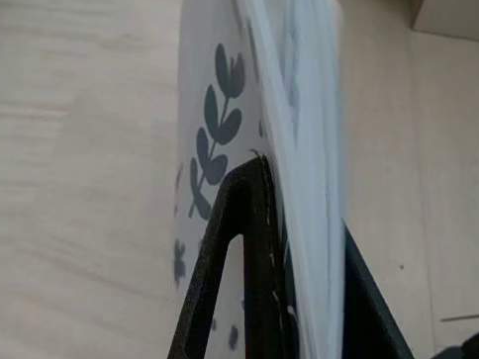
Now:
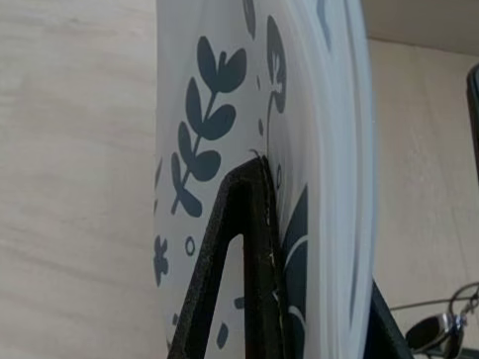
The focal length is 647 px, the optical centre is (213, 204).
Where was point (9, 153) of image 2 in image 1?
[61, 167]
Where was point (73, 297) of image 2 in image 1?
[114, 308]
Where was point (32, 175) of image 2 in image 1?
[81, 188]
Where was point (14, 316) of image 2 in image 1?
[58, 325]
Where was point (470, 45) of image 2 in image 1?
out of view
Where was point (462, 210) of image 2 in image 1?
out of view
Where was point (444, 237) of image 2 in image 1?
out of view
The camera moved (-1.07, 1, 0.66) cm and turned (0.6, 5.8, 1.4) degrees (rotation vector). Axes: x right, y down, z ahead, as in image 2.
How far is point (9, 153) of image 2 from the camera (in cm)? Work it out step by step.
In image 1: (61, 167)
Lens distortion: small
Without the rotation = (61, 167) rotated by (-0.6, -5.8, -1.4) degrees = (-11, 177)
Parallax in y = 177 - 153 = 24 px
Pixels from centre = 177 - 204 = -27 px
Depth = (focal length * move down - pixels from centre * move ahead) / parallax = (647 * 1 - (-27) * 0.66) / 24 = (647 - (-17.82)) / 24 = 664.82 / 24 = 27.7 cm
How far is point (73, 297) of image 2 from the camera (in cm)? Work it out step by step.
In image 1: (114, 308)
Lens distortion: small
Without the rotation = (114, 308) rotated by (-0.6, -5.8, -1.4) degrees = (48, 320)
Parallax in x = 48 - 73 = -25 px
Pixels from centre = 48 - 213 = -165 px
Depth = (focal length * move right - pixels from centre * move ahead) / parallax = (647 * (-1.07) - (-165) * 0.66) / (-25) = (-692.29 - (-108.9)) / (-25) = -583.39 / (-25) = 23.3 cm
